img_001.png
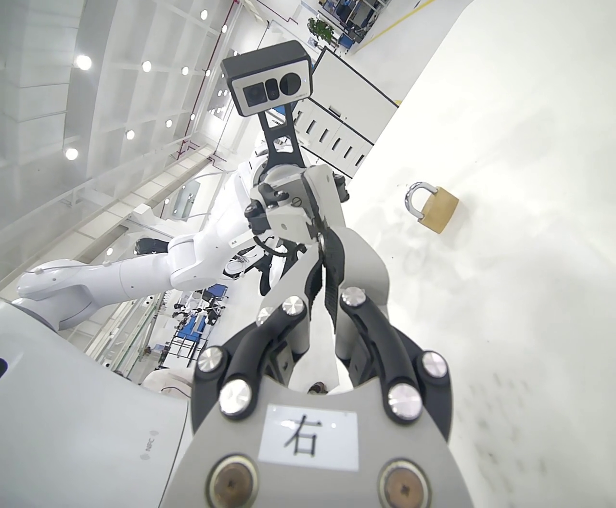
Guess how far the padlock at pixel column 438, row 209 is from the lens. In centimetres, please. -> 25.3 cm
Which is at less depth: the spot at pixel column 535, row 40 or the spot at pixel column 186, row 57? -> the spot at pixel column 535, row 40
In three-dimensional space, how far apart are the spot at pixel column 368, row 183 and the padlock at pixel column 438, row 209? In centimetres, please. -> 24.6 cm
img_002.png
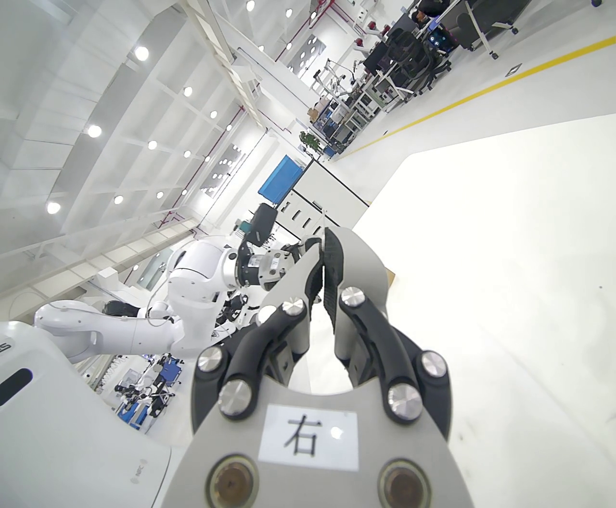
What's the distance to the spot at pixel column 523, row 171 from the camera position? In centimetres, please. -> 31.0 cm
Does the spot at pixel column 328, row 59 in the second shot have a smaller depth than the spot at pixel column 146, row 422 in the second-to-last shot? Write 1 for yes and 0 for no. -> 0
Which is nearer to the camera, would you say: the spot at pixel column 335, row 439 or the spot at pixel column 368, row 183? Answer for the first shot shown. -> the spot at pixel column 335, row 439
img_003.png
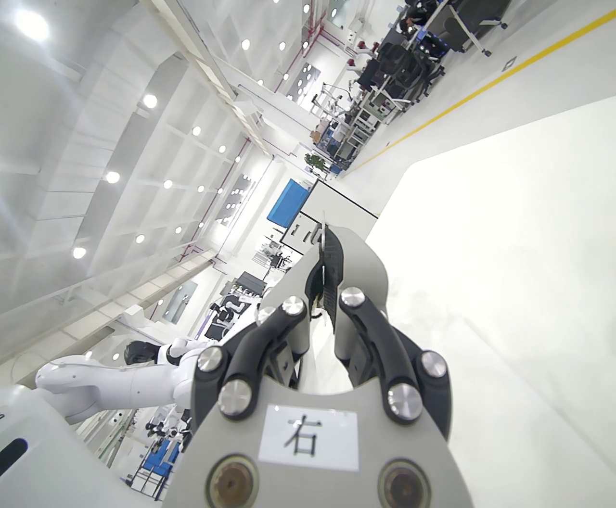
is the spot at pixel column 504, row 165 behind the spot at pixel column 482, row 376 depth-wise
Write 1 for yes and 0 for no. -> 1
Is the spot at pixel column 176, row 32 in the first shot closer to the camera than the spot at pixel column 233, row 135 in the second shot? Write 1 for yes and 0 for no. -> 1
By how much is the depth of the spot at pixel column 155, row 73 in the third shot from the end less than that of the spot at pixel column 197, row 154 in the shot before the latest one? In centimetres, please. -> 188.9 cm
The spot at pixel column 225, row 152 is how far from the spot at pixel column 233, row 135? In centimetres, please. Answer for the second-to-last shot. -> 48.4 cm
